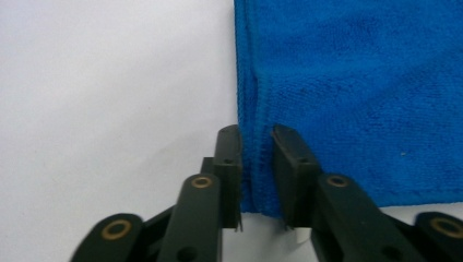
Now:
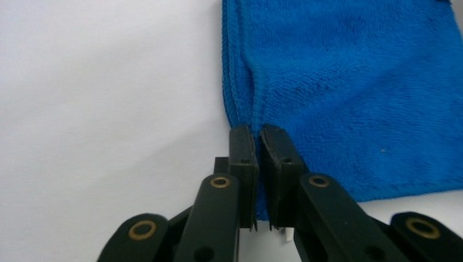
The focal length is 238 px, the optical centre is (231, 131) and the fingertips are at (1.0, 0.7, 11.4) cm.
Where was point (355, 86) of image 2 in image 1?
[376, 86]
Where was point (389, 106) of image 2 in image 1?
[413, 106]
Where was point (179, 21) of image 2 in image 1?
[202, 35]
